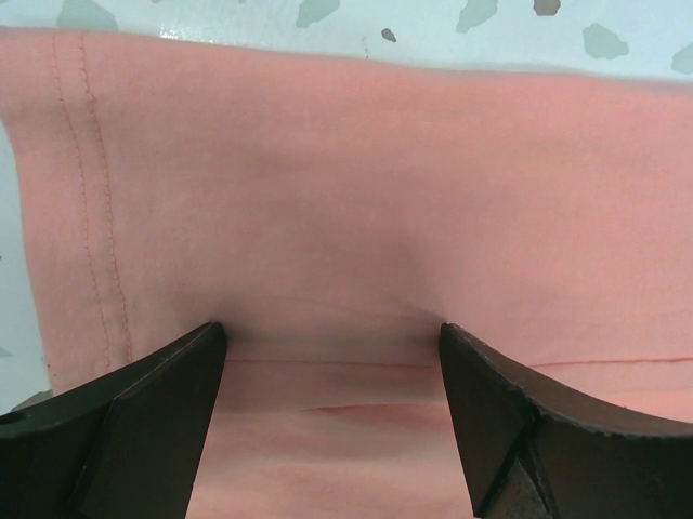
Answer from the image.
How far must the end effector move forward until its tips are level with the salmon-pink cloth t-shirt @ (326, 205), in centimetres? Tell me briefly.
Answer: Something like 2.9cm.
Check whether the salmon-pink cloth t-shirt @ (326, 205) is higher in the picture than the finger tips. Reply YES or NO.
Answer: YES.
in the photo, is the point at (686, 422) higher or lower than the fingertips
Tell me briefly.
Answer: The point at (686, 422) is lower in the photo.
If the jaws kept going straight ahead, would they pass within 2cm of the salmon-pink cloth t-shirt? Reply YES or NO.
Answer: NO
